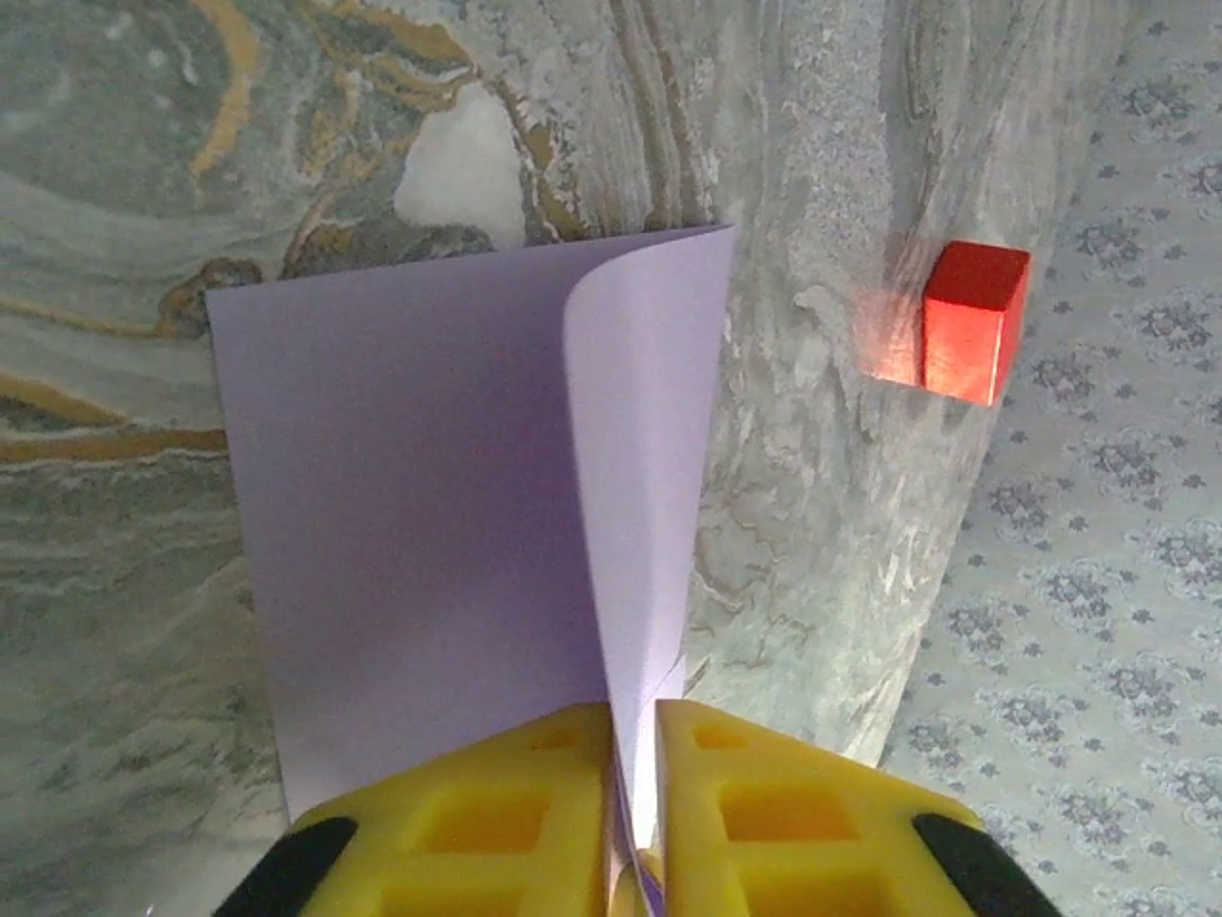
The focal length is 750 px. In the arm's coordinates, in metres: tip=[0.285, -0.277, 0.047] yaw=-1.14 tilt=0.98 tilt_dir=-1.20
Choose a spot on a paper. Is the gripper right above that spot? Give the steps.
Paper: pixel (421, 514)
Going straight down, the gripper lands at: (457, 648)
Offset right in the image ≈ -0.002 m
Offset up in the image ≈ 0.024 m
Image right, in the arm's axes = (cos(yaw), sin(yaw)) = (cos(-1.14), sin(-1.14)) = (0.418, -0.909)
Image up, in the arm's axes = (-sin(yaw), cos(yaw)) = (0.909, 0.418)
Move = offset right × image right + offset up × image up = -0.002 × (0.418, -0.909) + 0.024 × (0.909, 0.418) = (0.021, 0.012) m
Target = tip + move = (0.285, -0.277) + (0.021, 0.012) = (0.306, -0.265) m
Length of the move = √(0.021² + 0.012²) = 0.024 m
Lined up (within 0.02 m)? 0.024 ≥ 0.02, so no
